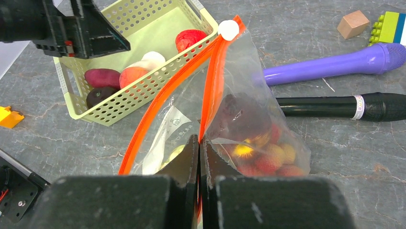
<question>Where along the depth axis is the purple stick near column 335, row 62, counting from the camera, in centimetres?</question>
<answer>Roughly 33.4cm from the viewpoint.</answer>
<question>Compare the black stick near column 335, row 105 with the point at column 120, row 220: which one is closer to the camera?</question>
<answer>the point at column 120, row 220</answer>
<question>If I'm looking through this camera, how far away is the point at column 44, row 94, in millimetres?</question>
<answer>Somewhere near 489mm.</answer>
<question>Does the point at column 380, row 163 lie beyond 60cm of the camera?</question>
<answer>No.</answer>
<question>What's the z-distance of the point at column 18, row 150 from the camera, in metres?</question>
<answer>Estimated at 0.448m.</answer>
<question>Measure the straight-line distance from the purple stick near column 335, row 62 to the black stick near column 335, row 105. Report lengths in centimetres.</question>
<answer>Close to 7.7cm.</answer>
